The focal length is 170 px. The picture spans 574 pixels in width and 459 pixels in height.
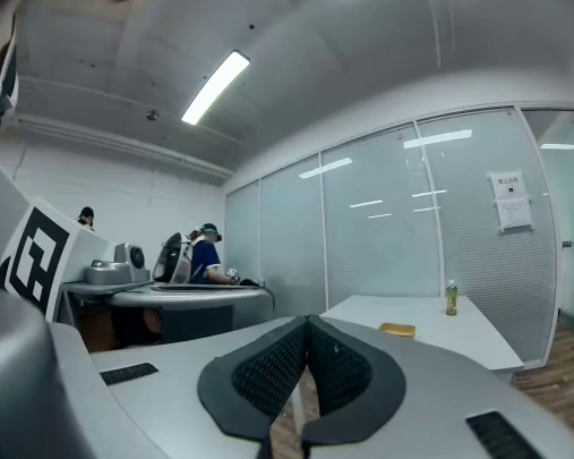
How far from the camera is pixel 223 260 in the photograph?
10.254ft

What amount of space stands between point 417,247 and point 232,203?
2.91m

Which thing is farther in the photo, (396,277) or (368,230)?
(368,230)

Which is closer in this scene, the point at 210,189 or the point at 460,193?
the point at 460,193

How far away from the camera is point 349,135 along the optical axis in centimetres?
170.2

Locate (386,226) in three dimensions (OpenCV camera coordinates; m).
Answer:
(0.888, -0.035, 1.379)

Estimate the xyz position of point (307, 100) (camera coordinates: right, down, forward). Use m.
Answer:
(0.264, -1.914, 2.187)

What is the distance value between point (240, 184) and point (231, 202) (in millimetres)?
393

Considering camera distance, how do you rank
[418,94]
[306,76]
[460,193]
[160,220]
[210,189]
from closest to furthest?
1. [460,193]
2. [418,94]
3. [306,76]
4. [160,220]
5. [210,189]

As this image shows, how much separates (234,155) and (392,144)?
291.7 centimetres

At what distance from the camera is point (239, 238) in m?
2.84

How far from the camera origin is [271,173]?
2486 millimetres

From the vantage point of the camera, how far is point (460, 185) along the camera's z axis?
3.199ft

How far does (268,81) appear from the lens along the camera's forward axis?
6.991 feet

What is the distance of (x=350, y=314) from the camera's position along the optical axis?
1.01 metres

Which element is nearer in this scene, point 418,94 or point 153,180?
point 418,94

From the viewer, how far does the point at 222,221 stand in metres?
3.28

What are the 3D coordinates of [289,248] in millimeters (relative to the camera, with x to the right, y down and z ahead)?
(27, 237, 2087)

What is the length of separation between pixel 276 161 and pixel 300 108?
0.90m

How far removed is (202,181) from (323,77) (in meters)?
2.78

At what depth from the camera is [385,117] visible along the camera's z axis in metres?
1.44

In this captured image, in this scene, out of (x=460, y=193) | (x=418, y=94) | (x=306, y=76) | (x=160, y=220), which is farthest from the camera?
(x=160, y=220)

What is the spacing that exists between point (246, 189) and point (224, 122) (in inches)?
56.97
